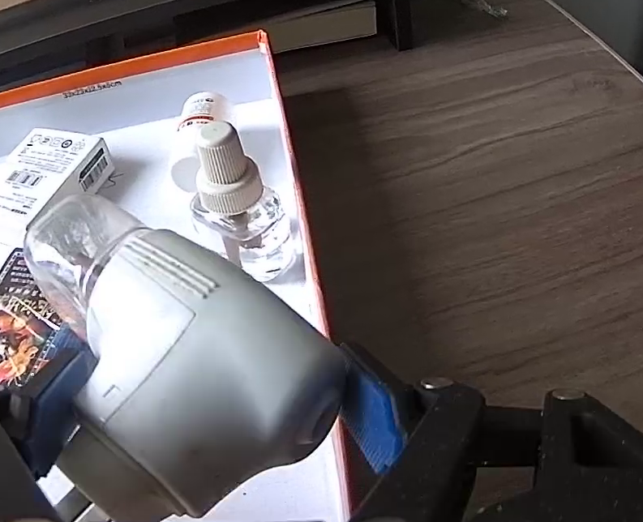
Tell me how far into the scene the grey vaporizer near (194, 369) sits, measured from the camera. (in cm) 11.1 cm
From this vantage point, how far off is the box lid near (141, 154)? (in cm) 35.4 cm
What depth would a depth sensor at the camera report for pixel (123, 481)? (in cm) 10.9 cm
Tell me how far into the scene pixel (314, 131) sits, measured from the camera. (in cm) 35.8 cm
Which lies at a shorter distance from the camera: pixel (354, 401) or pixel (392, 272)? pixel (354, 401)
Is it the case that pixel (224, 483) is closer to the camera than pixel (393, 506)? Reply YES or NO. NO
